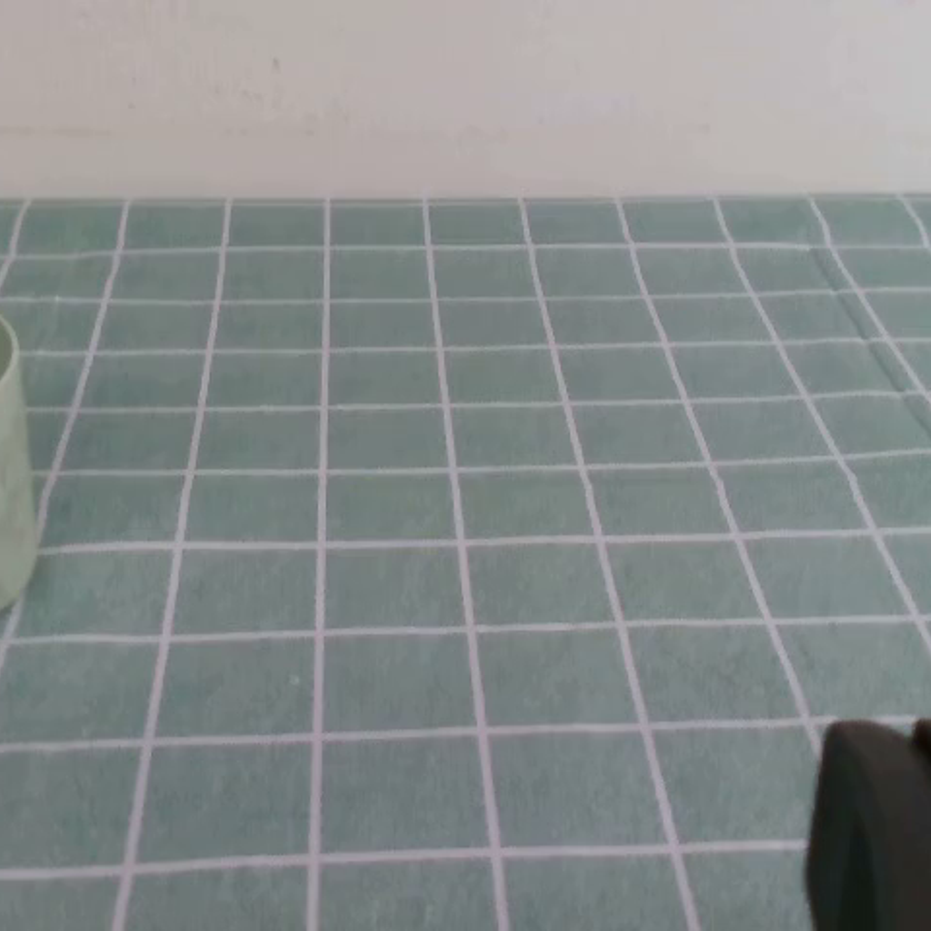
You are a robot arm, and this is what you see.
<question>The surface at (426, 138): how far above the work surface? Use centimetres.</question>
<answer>about 3.0cm</answer>
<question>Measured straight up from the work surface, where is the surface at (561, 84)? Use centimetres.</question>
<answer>about 5.7cm</answer>
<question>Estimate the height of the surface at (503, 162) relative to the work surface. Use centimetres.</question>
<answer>about 1.8cm</answer>
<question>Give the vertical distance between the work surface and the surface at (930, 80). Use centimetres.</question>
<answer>about 5.9cm</answer>
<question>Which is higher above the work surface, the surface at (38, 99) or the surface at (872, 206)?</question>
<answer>the surface at (38, 99)</answer>
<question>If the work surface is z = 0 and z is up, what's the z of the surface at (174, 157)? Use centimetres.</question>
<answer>about 2.0cm</answer>
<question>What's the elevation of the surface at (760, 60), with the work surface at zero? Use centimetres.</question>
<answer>about 6.9cm</answer>
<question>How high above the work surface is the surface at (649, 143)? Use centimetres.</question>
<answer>about 2.7cm</answer>
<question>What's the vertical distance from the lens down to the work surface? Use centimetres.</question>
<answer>about 28.2cm</answer>
